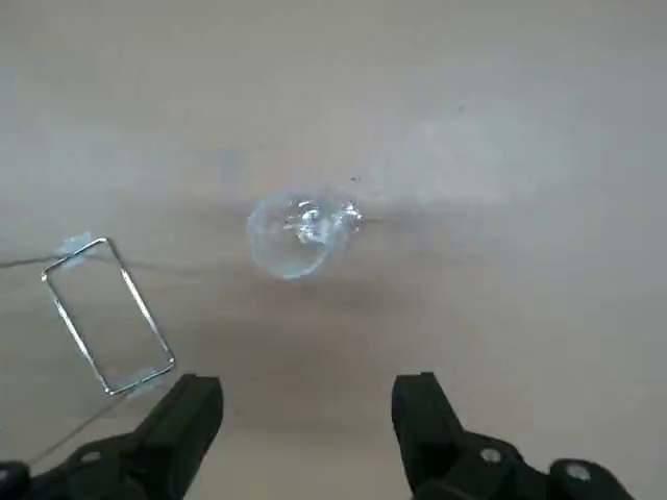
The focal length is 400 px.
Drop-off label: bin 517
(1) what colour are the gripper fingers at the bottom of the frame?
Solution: The gripper fingers are black.
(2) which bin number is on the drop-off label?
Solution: The drop-off label says bin 517.
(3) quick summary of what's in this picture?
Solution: A black two-fingered gripper faces a pale surface with a clear, rounded shiny object near the middle and a rectangular metal wire frame on the left.
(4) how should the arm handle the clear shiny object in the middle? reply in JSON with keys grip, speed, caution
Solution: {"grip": "light, close slowly around the rounded part", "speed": "slow", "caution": "looks transparent and may be fragile, so confirm contact before lifting"}
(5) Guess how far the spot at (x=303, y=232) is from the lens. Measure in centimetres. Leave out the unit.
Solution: 49.3
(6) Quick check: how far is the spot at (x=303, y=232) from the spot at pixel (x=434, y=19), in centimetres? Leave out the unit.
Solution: 27.8
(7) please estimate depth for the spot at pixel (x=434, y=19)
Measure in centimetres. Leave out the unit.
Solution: 43.4
